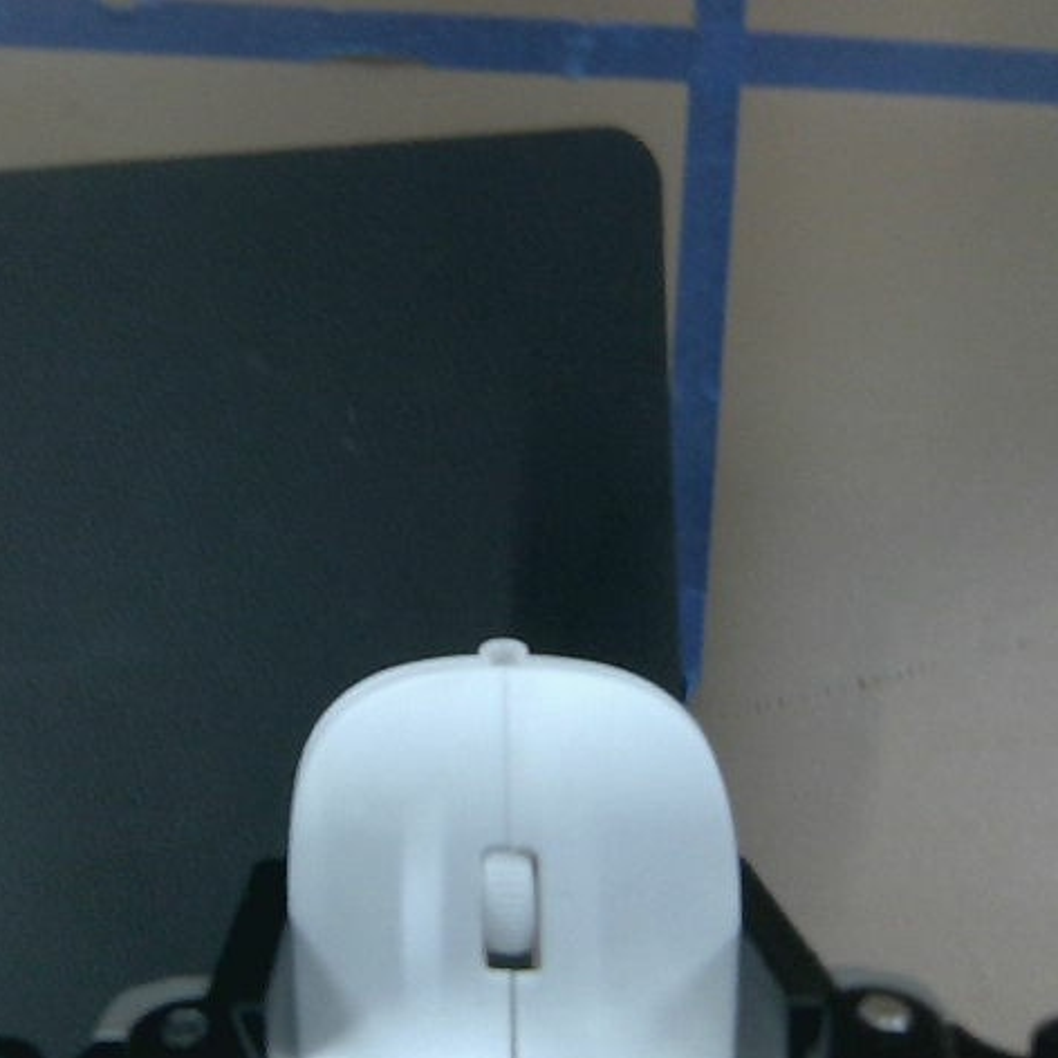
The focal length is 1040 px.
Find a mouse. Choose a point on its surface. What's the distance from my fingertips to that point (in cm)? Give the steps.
Where the fingertips would meet: pixel (500, 918), depth ≈ 16.0 cm
Mouse: pixel (514, 866), depth ≈ 12.6 cm
Forward = object depth - fingertip depth = 12.6 - 16.0 = -3.4 cm
Right of the fingertips ≈ -0.1 cm
Down from the fingertips ≈ -1.9 cm
Distance = √(forward² + right² + down²) = √((-3.4)² + (-0.1)² + (-1.9)²) = 3.9 cm
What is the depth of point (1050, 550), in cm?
21.2
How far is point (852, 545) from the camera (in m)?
0.210
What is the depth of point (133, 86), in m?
0.193
